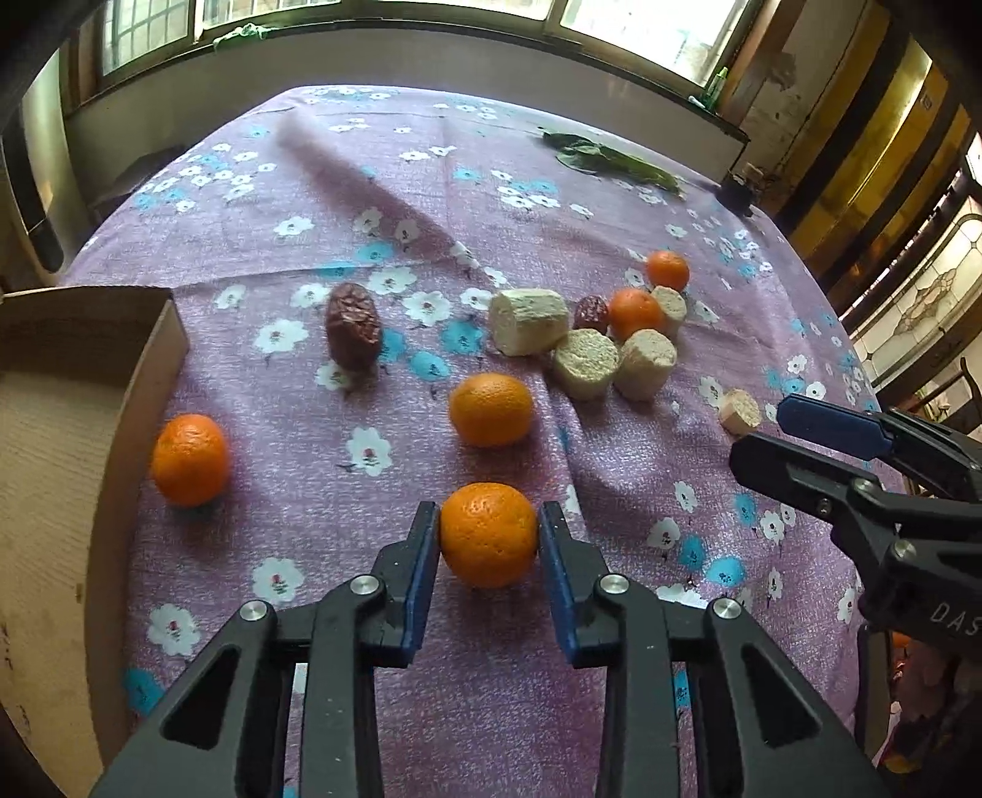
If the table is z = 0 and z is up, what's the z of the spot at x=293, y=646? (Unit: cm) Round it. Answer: 6 cm
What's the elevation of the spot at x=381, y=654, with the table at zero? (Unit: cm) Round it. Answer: 6 cm
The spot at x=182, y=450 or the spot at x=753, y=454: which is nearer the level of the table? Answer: The spot at x=182, y=450
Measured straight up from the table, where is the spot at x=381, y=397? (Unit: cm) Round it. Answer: 0 cm
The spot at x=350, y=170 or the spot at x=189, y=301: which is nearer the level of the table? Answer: The spot at x=189, y=301
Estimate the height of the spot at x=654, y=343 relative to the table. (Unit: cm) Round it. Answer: 3 cm
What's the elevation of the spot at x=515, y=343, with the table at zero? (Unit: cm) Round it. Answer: 2 cm
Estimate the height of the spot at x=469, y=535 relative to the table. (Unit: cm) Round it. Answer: 3 cm
